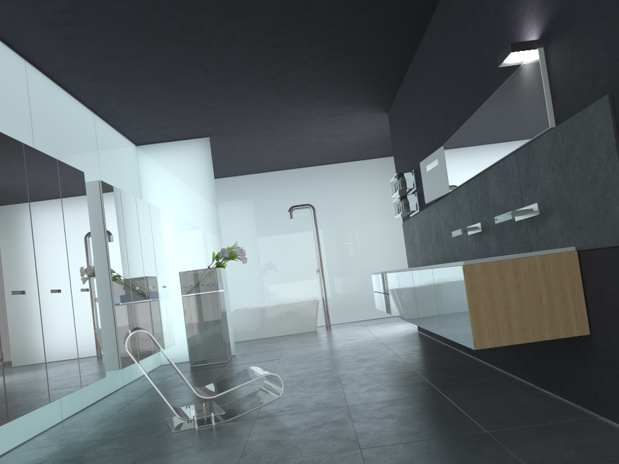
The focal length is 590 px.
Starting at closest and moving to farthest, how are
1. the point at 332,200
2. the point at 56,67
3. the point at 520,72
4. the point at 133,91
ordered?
the point at 520,72, the point at 56,67, the point at 133,91, the point at 332,200

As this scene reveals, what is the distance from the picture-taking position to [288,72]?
25.3ft

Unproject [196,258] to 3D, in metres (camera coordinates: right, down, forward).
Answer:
(-1.93, 0.45, 10.16)

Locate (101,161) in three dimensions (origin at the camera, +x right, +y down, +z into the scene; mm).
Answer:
(-2902, -977, 8380)

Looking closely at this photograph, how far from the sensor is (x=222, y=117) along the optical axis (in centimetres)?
935

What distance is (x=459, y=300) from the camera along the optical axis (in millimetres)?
3882

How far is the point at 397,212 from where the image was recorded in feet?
30.3

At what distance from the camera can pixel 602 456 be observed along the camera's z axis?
9.83 feet

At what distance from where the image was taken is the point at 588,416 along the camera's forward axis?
3.73 m

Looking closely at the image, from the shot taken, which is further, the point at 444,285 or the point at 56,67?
the point at 56,67

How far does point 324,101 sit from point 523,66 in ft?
17.3

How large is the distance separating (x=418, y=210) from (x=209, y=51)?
3.69m

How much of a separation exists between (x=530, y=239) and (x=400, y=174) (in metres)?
4.31

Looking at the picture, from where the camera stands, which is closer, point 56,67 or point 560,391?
point 560,391

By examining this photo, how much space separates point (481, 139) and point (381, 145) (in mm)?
7700

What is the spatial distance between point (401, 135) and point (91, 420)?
19.7 ft

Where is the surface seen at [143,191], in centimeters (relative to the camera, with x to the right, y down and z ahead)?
(-284, -69, 1026)

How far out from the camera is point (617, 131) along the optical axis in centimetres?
311

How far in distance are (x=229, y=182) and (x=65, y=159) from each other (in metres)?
7.14

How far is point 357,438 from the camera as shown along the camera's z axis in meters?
3.95

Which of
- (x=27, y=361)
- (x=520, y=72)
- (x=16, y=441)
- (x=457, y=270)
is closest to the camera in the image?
(x=457, y=270)

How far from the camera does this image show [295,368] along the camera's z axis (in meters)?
7.59

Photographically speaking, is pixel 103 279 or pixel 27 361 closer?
pixel 27 361
